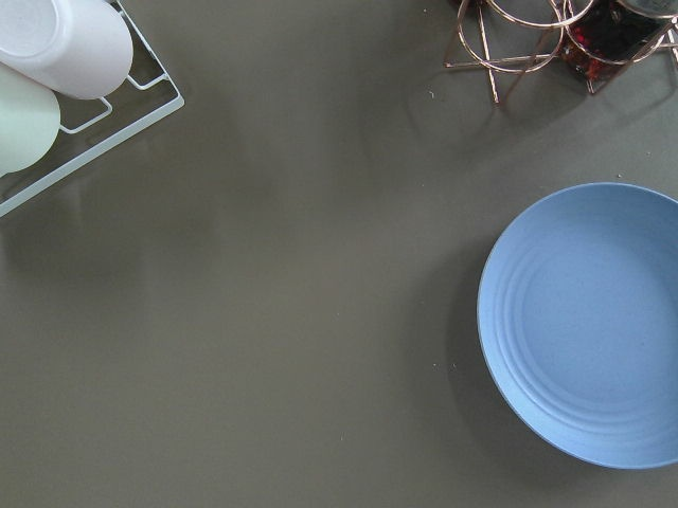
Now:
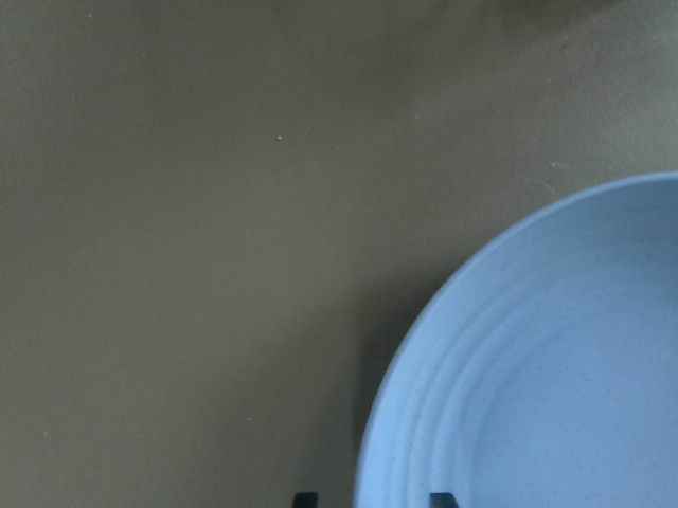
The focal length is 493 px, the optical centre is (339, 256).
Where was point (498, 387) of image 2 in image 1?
[529, 282]
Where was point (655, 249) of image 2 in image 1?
[589, 218]
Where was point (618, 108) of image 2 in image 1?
[566, 161]
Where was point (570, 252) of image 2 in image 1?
[552, 222]
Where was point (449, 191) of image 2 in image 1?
[497, 201]
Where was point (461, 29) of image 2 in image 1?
[494, 134]
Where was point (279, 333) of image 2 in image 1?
[431, 265]
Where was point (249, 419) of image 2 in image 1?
[422, 302]
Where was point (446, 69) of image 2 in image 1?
[490, 151]
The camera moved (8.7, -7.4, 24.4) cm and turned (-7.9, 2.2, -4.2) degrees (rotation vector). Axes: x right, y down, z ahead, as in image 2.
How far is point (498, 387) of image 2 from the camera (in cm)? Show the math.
Match in image 1: (529, 282)
Lens distortion: small
With the camera's turn undone = (529, 282) rotated by (7.9, -2.2, 4.2) degrees = (508, 227)
Parallax in y = 227 - 387 = -160 px
Pixels from centre = 227 - 256 = -29 px
Depth = (focal length * move down - pixels from centre * move ahead) / parallax = (493 * (-7.4) - (-29) * 24.4) / (-160) = (-3648.2 - (-707.6)) / (-160) = -2940.6 / (-160) = 18.4 cm
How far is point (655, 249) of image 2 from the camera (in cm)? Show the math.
Match in image 1: (589, 218)
Lens distortion: small
With the camera's turn undone = (589, 218) rotated by (7.9, -2.2, 4.2) degrees = (574, 168)
Parallax in x = 574 - 655 = -81 px
Pixels from centre = 574 - 339 = 235 px
Depth = (focal length * move right - pixels from centre * move ahead) / parallax = (493 * 8.7 - 235 * 24.4) / (-81) = (4289.1 - 5734) / (-81) = -1444.9 / (-81) = 17.8 cm
